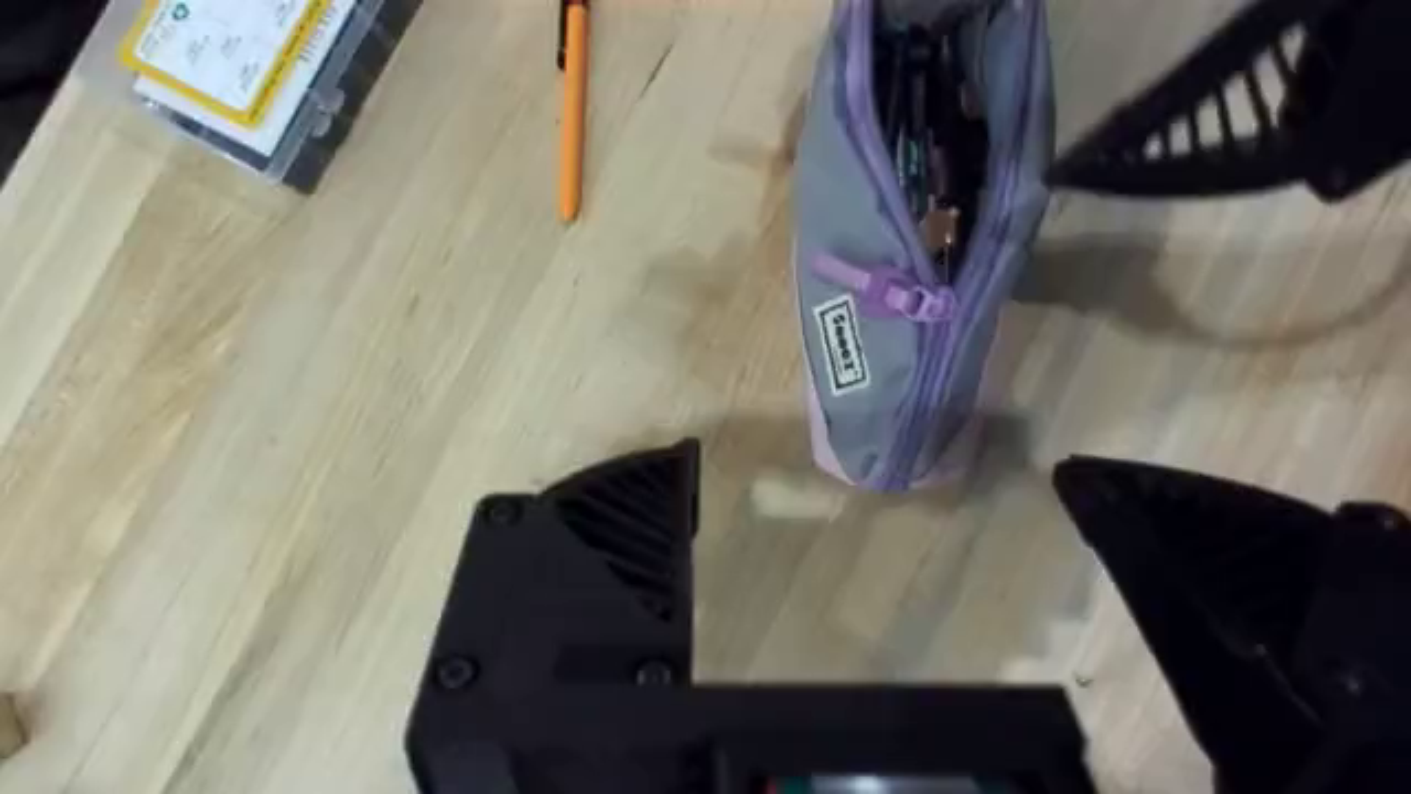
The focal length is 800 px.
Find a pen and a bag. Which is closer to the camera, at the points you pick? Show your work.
Pen: at (569, 206), depth ≈ 40.9 cm
Bag: at (898, 309), depth ≈ 29.9 cm
Compare the depths: 29.9 < 40.9
Closer to the camera: bag
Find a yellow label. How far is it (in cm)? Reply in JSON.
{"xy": [217, 47], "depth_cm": 40.9}
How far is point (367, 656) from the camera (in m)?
0.40
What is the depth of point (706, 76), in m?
0.41
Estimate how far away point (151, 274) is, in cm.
44.1
